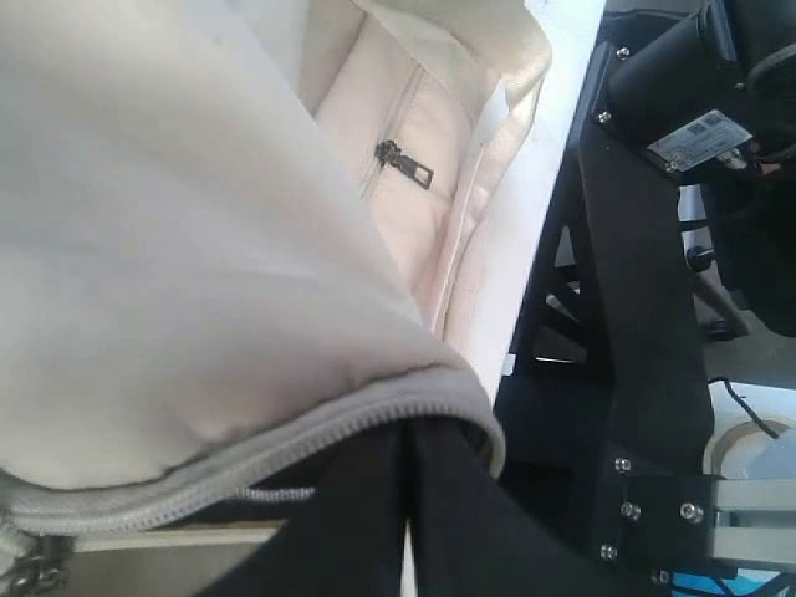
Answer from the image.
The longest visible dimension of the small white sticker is 6.5cm.
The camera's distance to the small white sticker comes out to 45.8cm.
